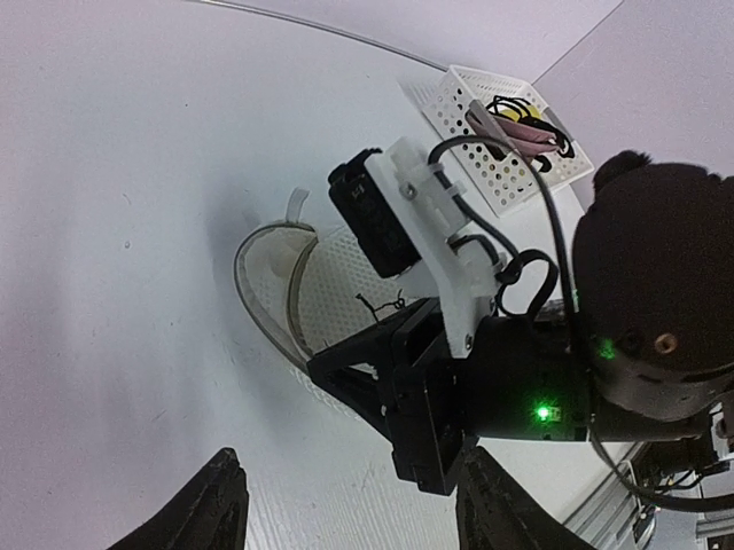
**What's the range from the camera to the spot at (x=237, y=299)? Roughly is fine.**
Its depth is about 27 centimeters.

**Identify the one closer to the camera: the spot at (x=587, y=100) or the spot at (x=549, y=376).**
The spot at (x=549, y=376) is nearer.

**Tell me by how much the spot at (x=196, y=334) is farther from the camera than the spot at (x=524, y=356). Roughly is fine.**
Looks like 11 centimeters.

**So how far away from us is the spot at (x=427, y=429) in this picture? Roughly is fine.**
Depth: 14 centimeters.

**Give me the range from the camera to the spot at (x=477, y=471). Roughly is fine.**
Close to 8 centimeters.

